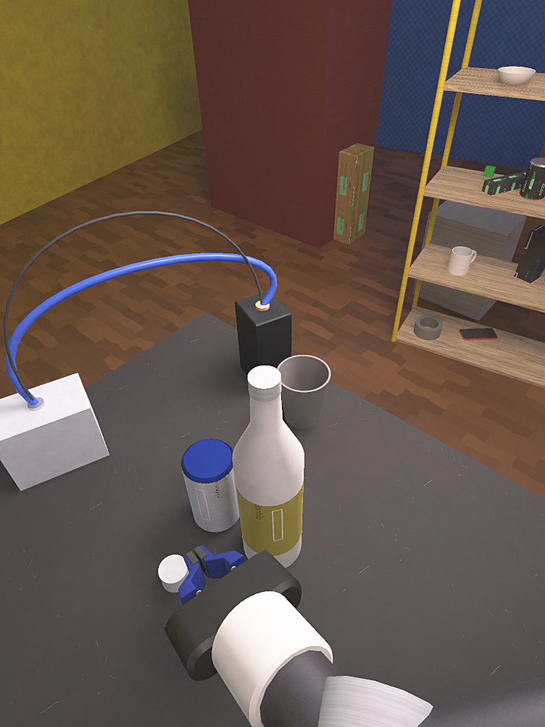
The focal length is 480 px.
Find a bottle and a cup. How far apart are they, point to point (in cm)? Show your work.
Bottle: pixel (269, 473), depth ≈ 47.6 cm
Cup: pixel (303, 378), depth ≈ 78.7 cm
Difference in the image plane ≈ 10.0 cm
Depth difference = 78.7 − 47.6 = 31.1 cm
Straight-line distance = √(difference in the image plane² + depth difference²) = √(10.0² + 31.1²) = 32.7 cm
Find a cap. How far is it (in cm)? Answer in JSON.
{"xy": [172, 572], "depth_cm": 58.1}
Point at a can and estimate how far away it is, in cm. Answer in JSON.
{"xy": [211, 484], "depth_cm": 56.9}
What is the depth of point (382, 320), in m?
2.151
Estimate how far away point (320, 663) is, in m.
0.312
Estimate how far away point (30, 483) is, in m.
0.700
